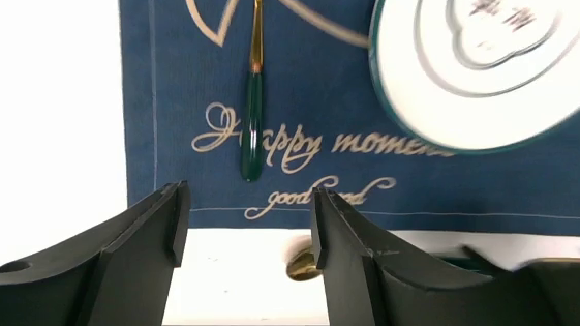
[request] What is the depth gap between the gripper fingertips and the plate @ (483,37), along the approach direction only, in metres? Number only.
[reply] 0.142
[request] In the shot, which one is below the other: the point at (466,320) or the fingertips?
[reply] the point at (466,320)
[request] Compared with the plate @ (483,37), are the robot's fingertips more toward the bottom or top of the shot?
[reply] bottom
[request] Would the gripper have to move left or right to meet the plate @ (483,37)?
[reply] right
